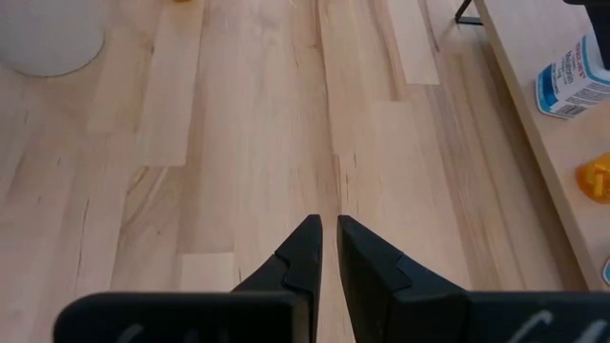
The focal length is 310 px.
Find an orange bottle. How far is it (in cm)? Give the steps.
Position in the image: (594, 171)
Opposite edges: (593, 160), (593, 199)
Span in the image = 199 - 160 = 39 px
Real span ≈ 3.4 cm
Distance = focal length · real span / span in the image = 310 · 3.4 / 39 = 27.0 cm
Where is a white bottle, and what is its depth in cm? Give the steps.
Position in the image: (573, 82)
Opposite edges: (560, 59), (586, 108)
Span in the image = √((586 - 560)² + (108 - 59)²) = 55 px
Real span ≈ 5.1 cm
Distance = focal length · real span / span in the image = 310 · 5.1 / 55 = 28.7 cm
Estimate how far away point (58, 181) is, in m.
0.261
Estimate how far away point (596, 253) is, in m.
0.245
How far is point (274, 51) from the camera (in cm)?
34.7
